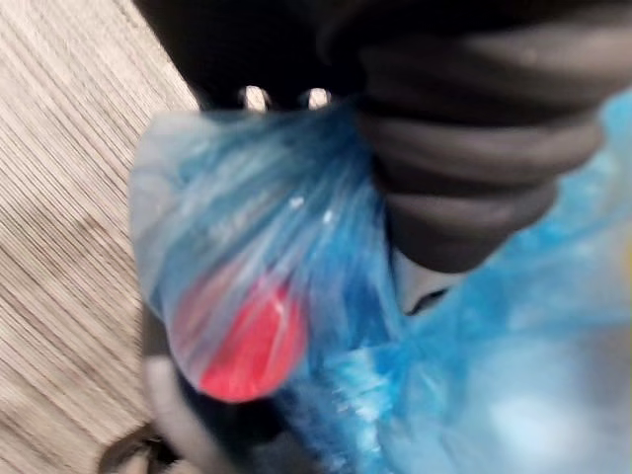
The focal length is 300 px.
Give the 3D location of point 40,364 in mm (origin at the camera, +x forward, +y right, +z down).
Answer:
(352, -340, 143)

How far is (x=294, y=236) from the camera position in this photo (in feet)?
0.22

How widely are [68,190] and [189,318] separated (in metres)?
0.44

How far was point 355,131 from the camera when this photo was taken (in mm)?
64

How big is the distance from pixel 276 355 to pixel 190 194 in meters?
0.04

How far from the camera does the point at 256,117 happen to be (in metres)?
0.07

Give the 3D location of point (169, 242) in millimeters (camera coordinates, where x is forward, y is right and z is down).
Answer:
(70, -37, -1)

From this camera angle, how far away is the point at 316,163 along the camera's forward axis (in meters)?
0.07

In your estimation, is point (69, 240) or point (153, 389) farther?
point (69, 240)

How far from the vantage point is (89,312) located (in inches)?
14.86

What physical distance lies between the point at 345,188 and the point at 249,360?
0.04 m

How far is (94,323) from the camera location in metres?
0.38

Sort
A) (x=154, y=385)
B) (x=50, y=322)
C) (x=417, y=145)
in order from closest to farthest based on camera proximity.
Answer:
(x=417, y=145) < (x=154, y=385) < (x=50, y=322)

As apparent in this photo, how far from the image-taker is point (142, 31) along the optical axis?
16.96 inches

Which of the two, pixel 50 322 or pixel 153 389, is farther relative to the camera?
pixel 50 322

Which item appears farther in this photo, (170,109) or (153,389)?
(170,109)

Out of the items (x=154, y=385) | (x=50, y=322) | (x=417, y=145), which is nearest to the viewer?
(x=417, y=145)

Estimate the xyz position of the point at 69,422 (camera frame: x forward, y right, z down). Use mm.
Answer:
(359, -312, 215)

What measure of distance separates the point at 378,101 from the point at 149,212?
5.9cm

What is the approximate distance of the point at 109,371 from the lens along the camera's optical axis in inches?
14.98

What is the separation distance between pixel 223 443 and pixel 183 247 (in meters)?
0.07

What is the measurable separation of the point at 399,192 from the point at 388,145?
0.033ft

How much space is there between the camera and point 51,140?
0.37 m
